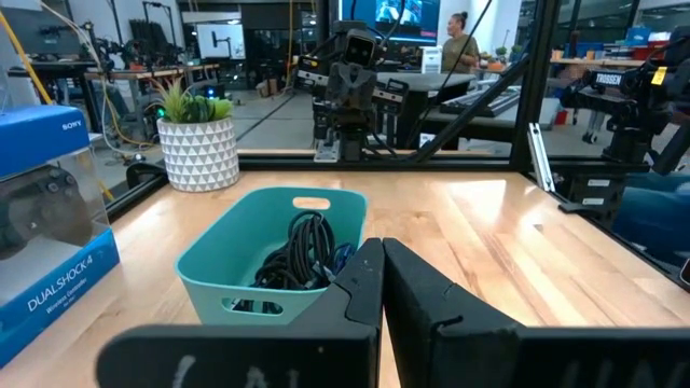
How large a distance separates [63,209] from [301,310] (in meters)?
0.281

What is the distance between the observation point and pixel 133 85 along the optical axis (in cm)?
457.3

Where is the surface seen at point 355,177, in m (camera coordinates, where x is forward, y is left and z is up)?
(0.738, -0.015, 0.043)

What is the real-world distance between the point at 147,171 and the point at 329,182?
0.358 meters

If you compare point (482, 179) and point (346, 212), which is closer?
point (346, 212)

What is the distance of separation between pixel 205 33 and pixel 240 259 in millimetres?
5969

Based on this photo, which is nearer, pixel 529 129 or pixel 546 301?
pixel 546 301

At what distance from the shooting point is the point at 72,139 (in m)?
0.348

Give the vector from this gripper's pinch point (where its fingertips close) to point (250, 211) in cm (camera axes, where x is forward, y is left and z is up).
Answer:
(31.3, 12.8, 0.2)

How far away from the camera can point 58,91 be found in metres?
3.883

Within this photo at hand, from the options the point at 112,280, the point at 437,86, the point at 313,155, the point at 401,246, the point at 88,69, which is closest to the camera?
the point at 401,246

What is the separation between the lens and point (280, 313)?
0.871 feet

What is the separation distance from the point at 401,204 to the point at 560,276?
0.264 metres

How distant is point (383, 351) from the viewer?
307mm

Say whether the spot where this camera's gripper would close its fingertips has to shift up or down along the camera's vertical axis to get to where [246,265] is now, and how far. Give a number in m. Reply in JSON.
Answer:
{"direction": "down", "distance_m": 0.060}

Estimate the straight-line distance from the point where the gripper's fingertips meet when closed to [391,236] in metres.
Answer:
0.395

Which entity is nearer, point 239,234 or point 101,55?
point 239,234

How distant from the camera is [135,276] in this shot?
40.7 cm

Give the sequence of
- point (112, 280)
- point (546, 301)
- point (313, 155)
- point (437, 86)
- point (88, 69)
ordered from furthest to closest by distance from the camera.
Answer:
point (88, 69), point (437, 86), point (313, 155), point (112, 280), point (546, 301)

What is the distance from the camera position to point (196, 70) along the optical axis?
5508 mm

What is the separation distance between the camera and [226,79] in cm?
576.1

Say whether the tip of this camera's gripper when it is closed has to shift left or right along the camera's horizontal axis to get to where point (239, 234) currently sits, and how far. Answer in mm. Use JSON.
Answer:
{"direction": "left", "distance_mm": 134}

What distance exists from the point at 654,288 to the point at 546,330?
0.485m

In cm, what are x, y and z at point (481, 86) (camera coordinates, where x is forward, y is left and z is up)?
(136.1, -52.2, 43.5)

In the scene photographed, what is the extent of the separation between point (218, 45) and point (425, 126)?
5368 millimetres

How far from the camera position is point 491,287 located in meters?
0.391

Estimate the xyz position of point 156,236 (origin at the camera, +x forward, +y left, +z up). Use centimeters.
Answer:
(49.4, 27.2, -5.5)
